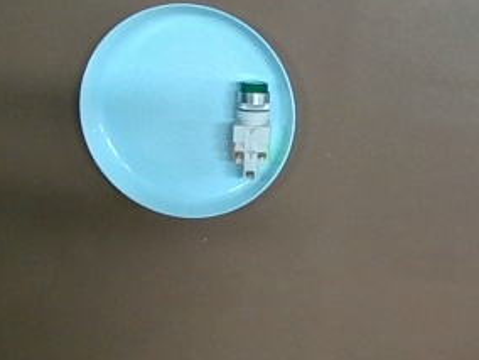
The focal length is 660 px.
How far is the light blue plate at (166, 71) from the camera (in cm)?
57.4
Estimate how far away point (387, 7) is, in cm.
54.9
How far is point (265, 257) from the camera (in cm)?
61.2
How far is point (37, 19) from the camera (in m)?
0.56
